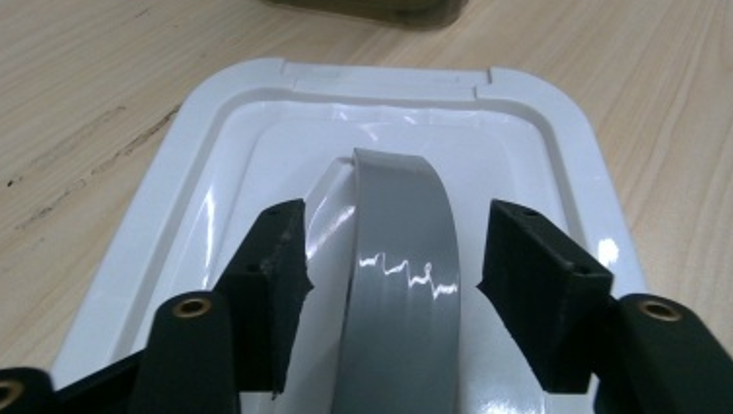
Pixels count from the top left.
Please determine how far apart the surface at 424,34 and the surface at 195,288 are.
[1] 4.7 centimetres [2] 16.8 centimetres [3] 8.9 centimetres [4] 32.0 centimetres
Answer: 2
i need the depth for the surface at 453,119
[1] 17.9 centimetres [2] 8.1 centimetres
Answer: 1
From the camera, how far is the surface at 630,185?
[1] 44.6 centimetres [2] 16.7 centimetres [3] 27.3 centimetres [4] 72.9 centimetres
Answer: 2
